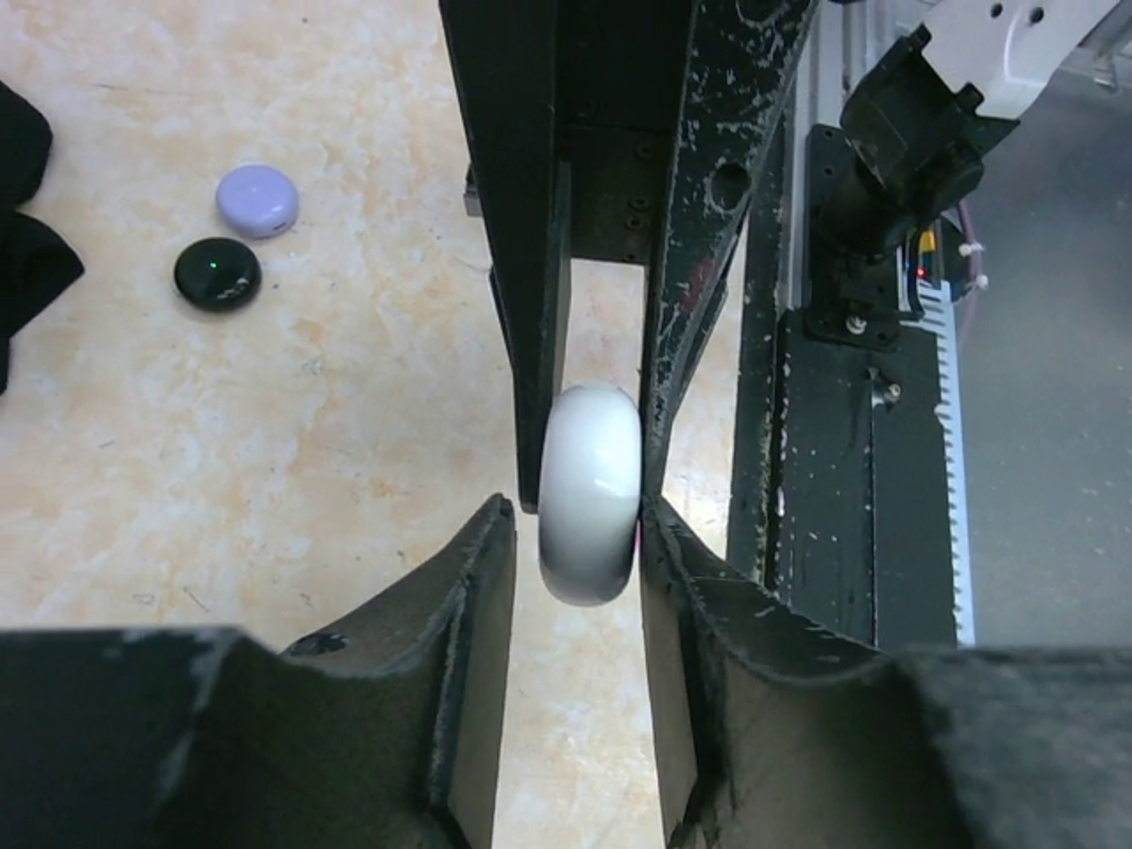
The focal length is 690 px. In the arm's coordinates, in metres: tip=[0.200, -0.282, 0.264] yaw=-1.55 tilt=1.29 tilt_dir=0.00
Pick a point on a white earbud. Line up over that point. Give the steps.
White earbud: pixel (591, 446)
Where the gripper would land: (579, 514)
Error right in the image ~ 0.001 m
Error up in the image ~ 0.011 m
Image right, in the arm's axes = (cos(yaw), sin(yaw)) = (cos(-1.55), sin(-1.55)) = (0.021, -1.000)
Image up, in the arm's axes = (-sin(yaw), cos(yaw)) = (1.000, 0.021)
Move = error right * image right + error up * image up = 0.001 * (0.021, -1.000) + 0.011 * (1.000, 0.021) = (0.011, -0.001) m
Target = tip + move = (0.200, -0.282) + (0.011, -0.001) = (0.211, -0.283) m
Length of the move = sqrt(0.011**2 + (-0.001)**2) = 0.011 m
Lined up before the move (within 0.02 m)? 0.011 < 0.02, so yes
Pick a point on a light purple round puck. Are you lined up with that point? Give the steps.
Light purple round puck: pixel (257, 195)
Where the gripper would land: (579, 514)
Error right in the image ~ -0.188 m
Error up in the image ~ 0.263 m
Image right, in the arm's axes = (cos(yaw), sin(yaw)) = (cos(-1.55), sin(-1.55)) = (0.021, -1.000)
Image up, in the arm's axes = (-sin(yaw), cos(yaw)) = (1.000, 0.021)
Move = error right * image right + error up * image up = -0.188 * (0.021, -1.000) + 0.263 * (1.000, 0.021) = (0.259, 0.194) m
Target = tip + move = (0.200, -0.282) + (0.259, 0.194) = (0.459, -0.088) m
Length of the move = sqrt(0.259**2 + 0.194**2) = 0.324 m
Lined up (within 0.02 m)? 0.324 >= 0.02, so no
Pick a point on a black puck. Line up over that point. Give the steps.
Black puck: pixel (218, 275)
Where the gripper would land: (579, 514)
Error right in the image ~ -0.199 m
Error up in the image ~ 0.202 m
Image right, in the arm's axes = (cos(yaw), sin(yaw)) = (cos(-1.55), sin(-1.55)) = (0.021, -1.000)
Image up, in the arm's axes = (-sin(yaw), cos(yaw)) = (1.000, 0.021)
Move = error right * image right + error up * image up = -0.199 * (0.021, -1.000) + 0.202 * (1.000, 0.021) = (0.198, 0.203) m
Target = tip + move = (0.200, -0.282) + (0.198, 0.203) = (0.398, -0.079) m
Length of the move = sqrt(0.198**2 + 0.203**2) = 0.284 m
Lined up before the move (within 0.02 m)? 0.284 >= 0.02, so no
